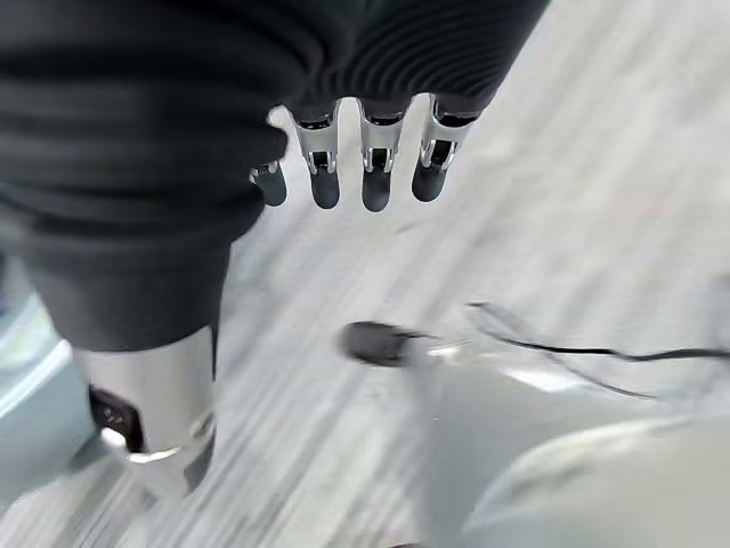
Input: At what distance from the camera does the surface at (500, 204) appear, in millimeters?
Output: 566 mm.
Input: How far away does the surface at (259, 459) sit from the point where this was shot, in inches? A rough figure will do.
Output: 22 in from the camera.
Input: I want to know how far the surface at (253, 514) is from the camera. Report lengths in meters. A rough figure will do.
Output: It's roughly 0.54 m from the lens.
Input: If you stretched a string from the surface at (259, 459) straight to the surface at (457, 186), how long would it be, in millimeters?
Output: Close to 528 mm.
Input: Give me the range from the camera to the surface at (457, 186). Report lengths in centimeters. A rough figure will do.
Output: That's 58 cm.
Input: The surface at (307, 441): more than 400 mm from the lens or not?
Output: Yep
